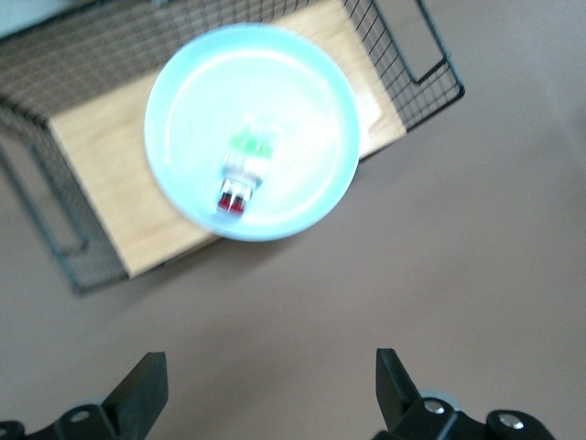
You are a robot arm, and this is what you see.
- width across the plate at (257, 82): 18.6 centimetres
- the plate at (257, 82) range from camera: 32.7 centimetres
